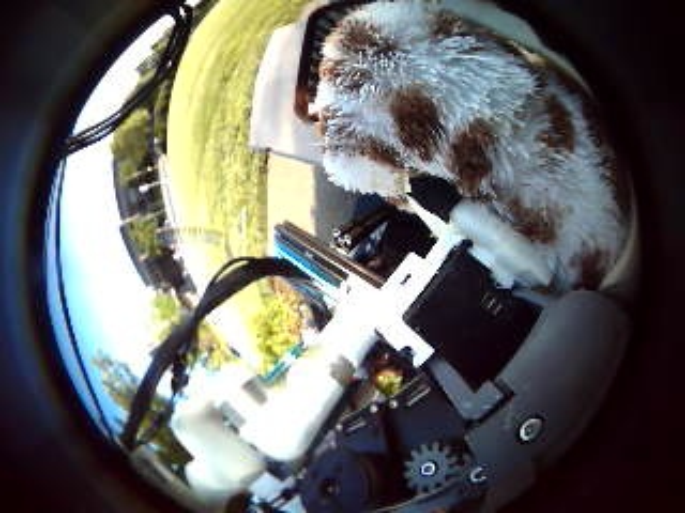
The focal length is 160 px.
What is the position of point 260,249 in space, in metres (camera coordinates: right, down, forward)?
(-1.066, -0.043, 2.001)

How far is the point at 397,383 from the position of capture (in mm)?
1379

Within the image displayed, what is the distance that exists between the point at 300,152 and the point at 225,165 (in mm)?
2109

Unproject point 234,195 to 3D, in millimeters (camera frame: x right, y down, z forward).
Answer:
(-1449, -771, 1889)

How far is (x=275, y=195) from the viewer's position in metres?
1.459

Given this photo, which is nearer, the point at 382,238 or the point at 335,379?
the point at 335,379

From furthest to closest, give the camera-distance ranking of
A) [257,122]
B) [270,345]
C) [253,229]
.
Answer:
[253,229]
[270,345]
[257,122]

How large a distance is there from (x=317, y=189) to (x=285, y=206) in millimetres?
438

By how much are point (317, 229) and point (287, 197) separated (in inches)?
16.19

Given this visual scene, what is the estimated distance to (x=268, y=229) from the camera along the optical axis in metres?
1.768

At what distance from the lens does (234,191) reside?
72.72 inches

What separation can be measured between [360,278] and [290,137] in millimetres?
522

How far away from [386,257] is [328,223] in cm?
80.6

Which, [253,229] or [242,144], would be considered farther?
[253,229]

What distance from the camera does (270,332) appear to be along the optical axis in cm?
175.0

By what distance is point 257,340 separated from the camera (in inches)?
66.24

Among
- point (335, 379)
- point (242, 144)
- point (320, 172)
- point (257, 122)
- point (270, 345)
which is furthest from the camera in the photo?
point (270, 345)

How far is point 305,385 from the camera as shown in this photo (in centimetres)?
21.0

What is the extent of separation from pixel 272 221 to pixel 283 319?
47.94 inches

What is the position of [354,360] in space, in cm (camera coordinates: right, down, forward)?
(2.2, 18.8, 25.1)

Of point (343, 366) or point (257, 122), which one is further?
point (257, 122)

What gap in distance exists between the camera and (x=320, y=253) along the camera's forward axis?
0.363 m

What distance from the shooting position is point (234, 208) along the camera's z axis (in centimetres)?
201.2
